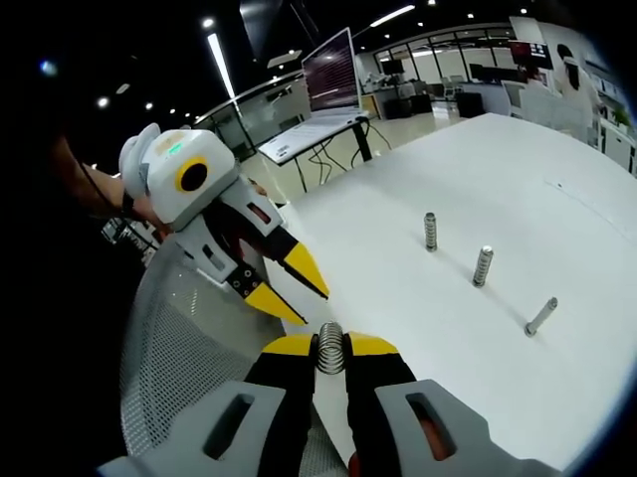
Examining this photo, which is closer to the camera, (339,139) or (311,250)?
(311,250)

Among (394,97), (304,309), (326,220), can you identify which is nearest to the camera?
(304,309)

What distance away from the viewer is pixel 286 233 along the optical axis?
16.8 cm

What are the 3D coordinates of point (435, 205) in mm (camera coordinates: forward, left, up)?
(334, -192, 67)

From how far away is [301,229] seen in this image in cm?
43.3

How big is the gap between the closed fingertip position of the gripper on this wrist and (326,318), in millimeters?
132

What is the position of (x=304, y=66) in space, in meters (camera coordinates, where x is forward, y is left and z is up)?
(0.564, 0.082, 0.646)

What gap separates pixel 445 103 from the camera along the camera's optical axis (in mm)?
3599

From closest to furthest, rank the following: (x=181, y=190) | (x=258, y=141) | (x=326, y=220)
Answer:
1. (x=181, y=190)
2. (x=326, y=220)
3. (x=258, y=141)

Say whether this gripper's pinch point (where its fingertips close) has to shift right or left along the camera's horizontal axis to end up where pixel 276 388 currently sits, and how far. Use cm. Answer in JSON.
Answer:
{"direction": "left", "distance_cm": 2.1}

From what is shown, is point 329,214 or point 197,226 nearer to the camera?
point 197,226

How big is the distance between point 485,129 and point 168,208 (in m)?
0.897

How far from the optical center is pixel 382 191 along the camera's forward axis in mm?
429

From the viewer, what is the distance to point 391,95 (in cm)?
391.6

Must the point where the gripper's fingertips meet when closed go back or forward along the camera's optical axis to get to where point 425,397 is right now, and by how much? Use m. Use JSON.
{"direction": "back", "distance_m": 0.078}

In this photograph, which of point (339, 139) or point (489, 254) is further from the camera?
point (339, 139)

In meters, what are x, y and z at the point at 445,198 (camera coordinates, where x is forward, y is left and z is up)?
(0.337, -0.218, 0.082)

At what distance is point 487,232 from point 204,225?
13.81 inches

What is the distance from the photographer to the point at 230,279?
14.8 centimetres

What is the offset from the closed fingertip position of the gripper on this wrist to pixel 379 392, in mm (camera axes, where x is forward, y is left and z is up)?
(-71, -13, 13)

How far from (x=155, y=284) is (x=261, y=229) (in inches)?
7.08

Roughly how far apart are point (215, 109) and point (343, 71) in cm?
623.8

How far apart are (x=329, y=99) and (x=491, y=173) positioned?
0.485 m

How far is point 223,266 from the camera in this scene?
5.89 inches

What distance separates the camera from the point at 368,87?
4284 mm

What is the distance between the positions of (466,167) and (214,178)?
1.622 ft

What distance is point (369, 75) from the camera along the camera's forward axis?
415.7 cm
